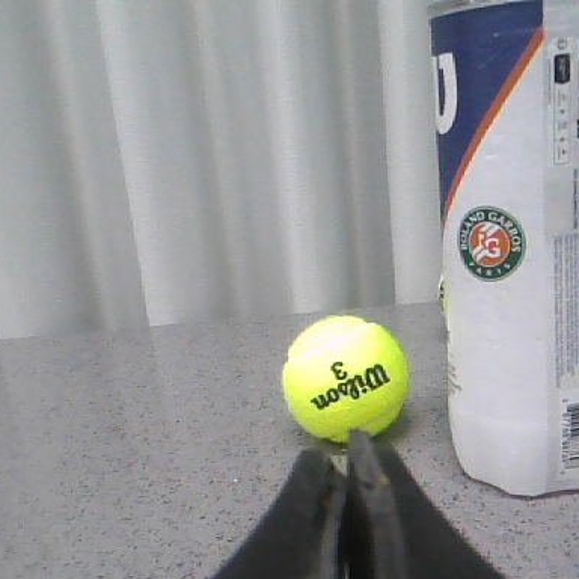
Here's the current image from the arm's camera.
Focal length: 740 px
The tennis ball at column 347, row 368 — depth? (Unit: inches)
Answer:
It's roughly 14.5in from the lens.
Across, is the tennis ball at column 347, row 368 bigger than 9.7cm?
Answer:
No
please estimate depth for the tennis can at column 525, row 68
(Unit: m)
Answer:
About 0.270m.
